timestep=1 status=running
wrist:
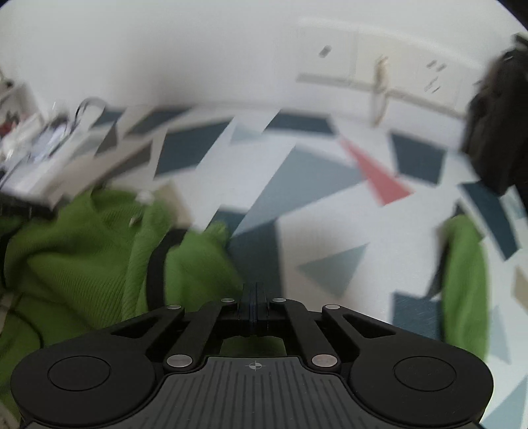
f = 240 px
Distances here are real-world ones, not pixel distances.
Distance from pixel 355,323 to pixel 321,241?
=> Roughly 5.6 in.
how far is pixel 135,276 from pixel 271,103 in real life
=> They're about 14.1 in apart.
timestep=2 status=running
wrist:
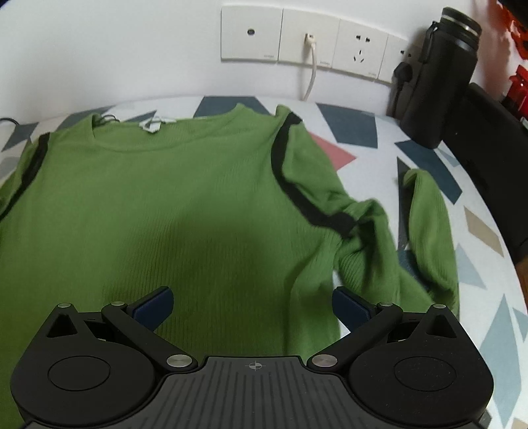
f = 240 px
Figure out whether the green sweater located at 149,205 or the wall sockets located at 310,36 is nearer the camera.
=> The green sweater is nearer the lens.
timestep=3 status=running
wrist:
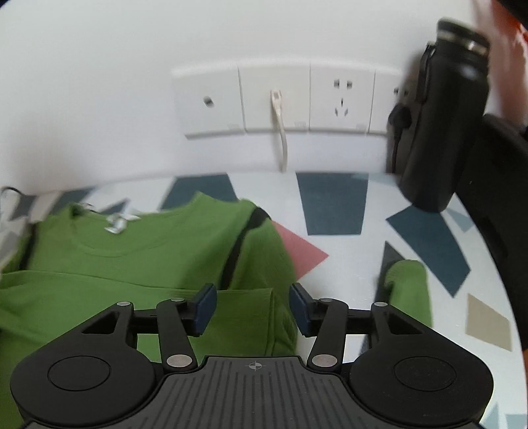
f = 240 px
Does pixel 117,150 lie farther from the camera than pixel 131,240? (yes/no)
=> yes
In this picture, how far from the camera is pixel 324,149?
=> Maybe 12.8 in.
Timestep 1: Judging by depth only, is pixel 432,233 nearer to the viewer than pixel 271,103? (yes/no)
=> yes
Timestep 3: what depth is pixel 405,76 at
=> Looks like 9.0 in.
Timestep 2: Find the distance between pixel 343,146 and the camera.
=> I'd say 11.1 in.
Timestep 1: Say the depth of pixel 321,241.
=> Approximately 8.4 in.
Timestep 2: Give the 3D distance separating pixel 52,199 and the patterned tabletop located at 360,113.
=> The distance is about 17.7 in.
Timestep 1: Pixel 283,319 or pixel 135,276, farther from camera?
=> Farther: pixel 135,276
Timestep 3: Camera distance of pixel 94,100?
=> The camera is 10.8 in from pixel 94,100.
